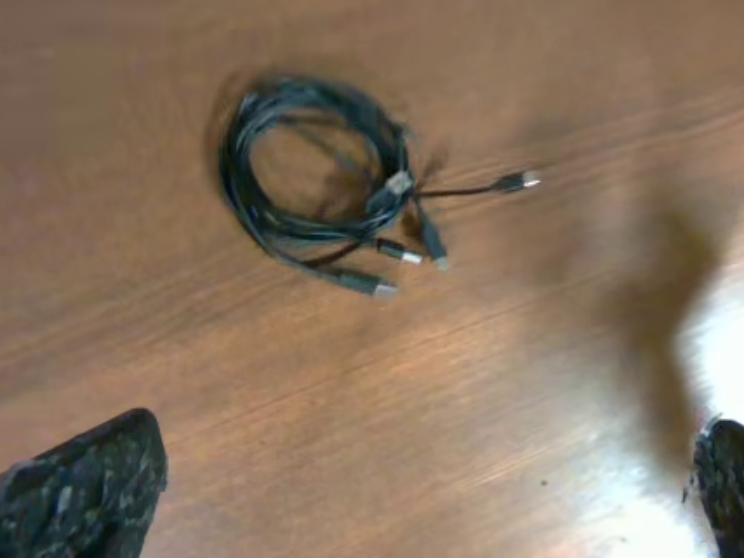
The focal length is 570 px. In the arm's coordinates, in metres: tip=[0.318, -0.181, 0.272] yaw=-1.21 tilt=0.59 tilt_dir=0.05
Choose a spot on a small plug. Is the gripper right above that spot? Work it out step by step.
Small plug: at (518, 181)
Going straight down, the gripper lands at: (355, 339)
Gap right in the image: about 0.112 m
Gap up in the image: about 0.110 m
Image right, in the arm's axes = (cos(yaw), sin(yaw)) = (cos(-1.21), sin(-1.21)) = (0.353, -0.936)
Image up, in the arm's axes = (-sin(yaw), cos(yaw)) = (0.936, 0.353)
Move = gap right * image right + gap up * image up = 0.112 * (0.353, -0.936) + 0.110 * (0.936, 0.353) = (0.142, -0.066) m
New position = tip + move = (0.318, -0.181) + (0.142, -0.066) = (0.460, -0.247) m
Length of the move = sqrt(0.142^2 + (-0.066)^2) = 0.157 m
Lined up (within 0.02 m)? 0.157 >= 0.02, so no
